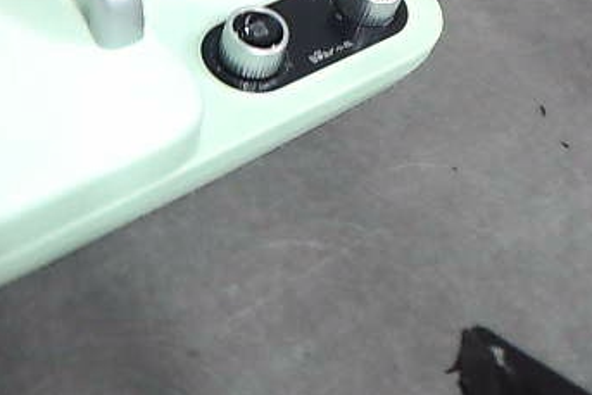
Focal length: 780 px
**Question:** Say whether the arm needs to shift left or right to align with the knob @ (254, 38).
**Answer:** right

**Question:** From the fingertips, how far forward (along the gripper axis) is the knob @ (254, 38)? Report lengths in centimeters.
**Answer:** 28.4 cm

